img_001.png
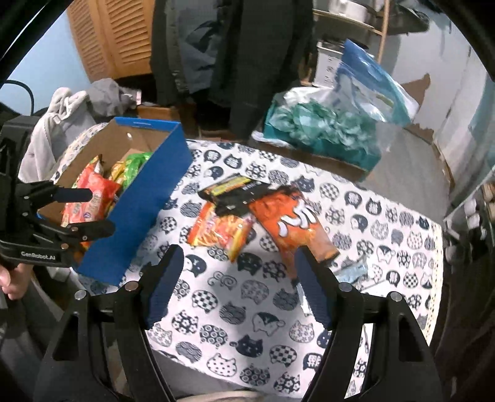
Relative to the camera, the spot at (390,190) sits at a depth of 78 centimetres.
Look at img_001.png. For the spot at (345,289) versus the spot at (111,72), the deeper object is the spot at (111,72).
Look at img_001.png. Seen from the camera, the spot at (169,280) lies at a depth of 9 centimetres.
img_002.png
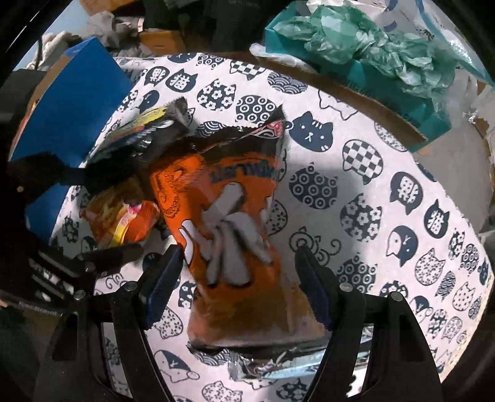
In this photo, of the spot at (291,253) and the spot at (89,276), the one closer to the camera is the spot at (89,276).
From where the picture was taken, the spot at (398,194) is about 12 centimetres away.
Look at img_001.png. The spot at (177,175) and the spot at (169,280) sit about 31 centimetres from each other.
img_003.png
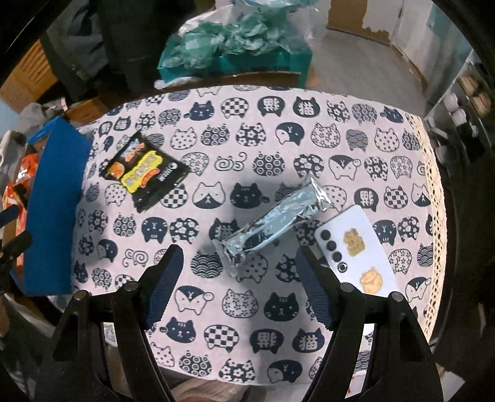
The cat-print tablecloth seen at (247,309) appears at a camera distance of 19 centimetres.
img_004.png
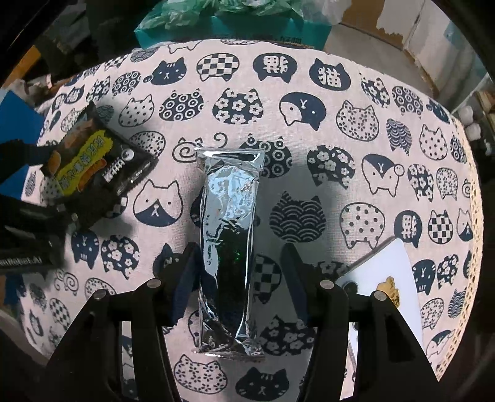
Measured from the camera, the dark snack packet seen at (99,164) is 12 centimetres away.
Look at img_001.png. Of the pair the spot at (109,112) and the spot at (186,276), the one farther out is the spot at (109,112).
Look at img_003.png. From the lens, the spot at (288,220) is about 20 centimetres away.
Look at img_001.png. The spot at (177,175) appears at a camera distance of 37 centimetres.
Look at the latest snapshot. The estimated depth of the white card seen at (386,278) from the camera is 10 centimetres.
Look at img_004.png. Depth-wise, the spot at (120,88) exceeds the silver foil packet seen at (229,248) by 6 centimetres.
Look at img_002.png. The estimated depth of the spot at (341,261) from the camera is 14 centimetres.
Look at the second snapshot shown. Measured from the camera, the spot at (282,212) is 15 centimetres away.
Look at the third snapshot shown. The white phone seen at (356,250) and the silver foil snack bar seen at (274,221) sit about 11 centimetres from each other.
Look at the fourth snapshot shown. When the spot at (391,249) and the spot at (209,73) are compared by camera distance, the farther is the spot at (209,73).
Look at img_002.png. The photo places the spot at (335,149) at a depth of 14 centimetres.
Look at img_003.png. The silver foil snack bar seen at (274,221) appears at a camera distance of 20 centimetres.
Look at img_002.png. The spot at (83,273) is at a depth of 8 centimetres.
